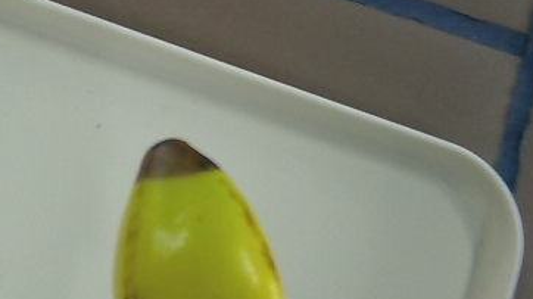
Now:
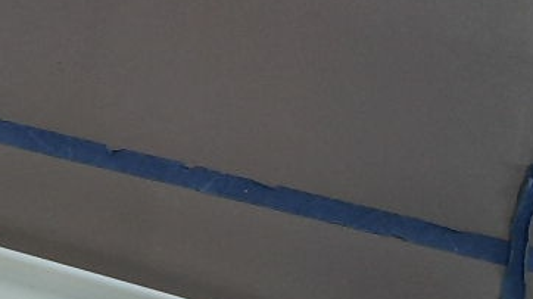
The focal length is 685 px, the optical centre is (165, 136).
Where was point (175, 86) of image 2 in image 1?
out of view
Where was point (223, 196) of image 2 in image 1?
out of view
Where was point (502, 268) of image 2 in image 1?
[518, 60]
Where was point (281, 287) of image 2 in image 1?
[297, 59]
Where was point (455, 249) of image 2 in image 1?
[474, 37]
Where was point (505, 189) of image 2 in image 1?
out of view
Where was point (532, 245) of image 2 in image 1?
out of view
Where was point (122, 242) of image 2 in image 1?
[137, 0]
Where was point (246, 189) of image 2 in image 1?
out of view
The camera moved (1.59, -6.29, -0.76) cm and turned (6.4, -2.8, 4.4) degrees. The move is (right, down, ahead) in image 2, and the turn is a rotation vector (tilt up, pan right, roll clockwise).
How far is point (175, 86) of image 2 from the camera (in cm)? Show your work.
Same point in image 1: out of view, so can't triangulate
Estimated depth ≈ 28.4 cm
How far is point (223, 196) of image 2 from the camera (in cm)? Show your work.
Same point in image 1: out of view, so can't triangulate
Estimated depth ≈ 27.3 cm
